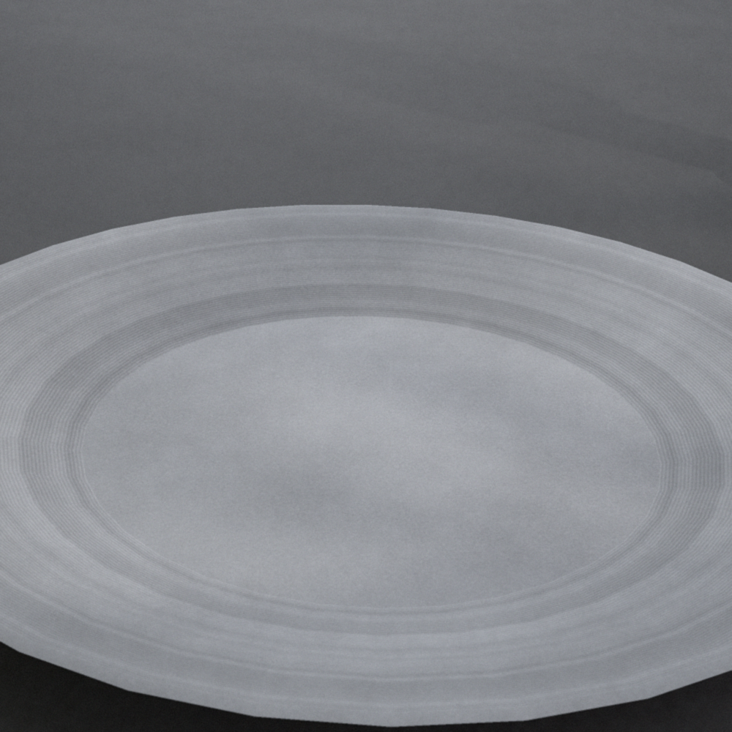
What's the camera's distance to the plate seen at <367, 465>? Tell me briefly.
From where the picture was taken, the plate seen at <367, 465> is about 11.9 inches away.
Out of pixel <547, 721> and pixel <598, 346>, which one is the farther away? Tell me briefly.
Given pixel <547, 721> and pixel <598, 346>, the farther one from the lens is pixel <598, 346>.
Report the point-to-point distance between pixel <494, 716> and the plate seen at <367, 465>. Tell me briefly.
Pixel <494, 716> and the plate seen at <367, 465> are 4.3 inches apart.
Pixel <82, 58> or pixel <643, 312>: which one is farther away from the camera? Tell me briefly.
From the camera's viewpoint, the farther of pixel <82, 58> and pixel <643, 312> is pixel <82, 58>.
